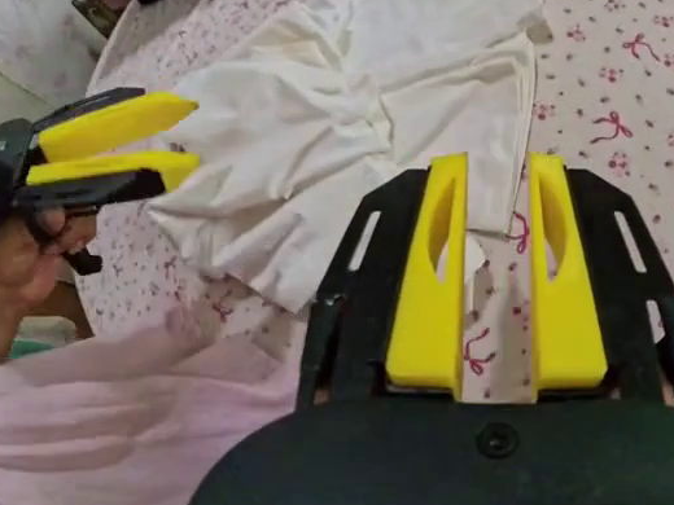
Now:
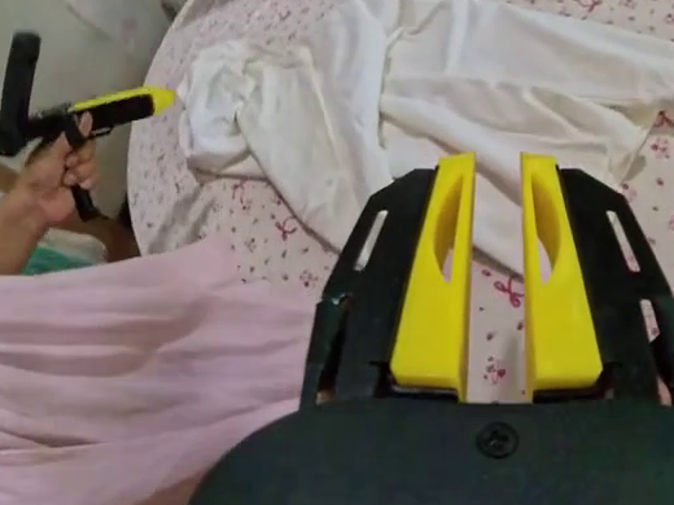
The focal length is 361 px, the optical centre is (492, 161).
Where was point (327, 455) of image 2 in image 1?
on the gripper
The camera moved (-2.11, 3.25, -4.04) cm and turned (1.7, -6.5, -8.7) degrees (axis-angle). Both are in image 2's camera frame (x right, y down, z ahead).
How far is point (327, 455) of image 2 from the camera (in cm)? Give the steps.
In image 1: it moves with the camera, so can't triangulate
Estimated depth ≈ 4.0 cm
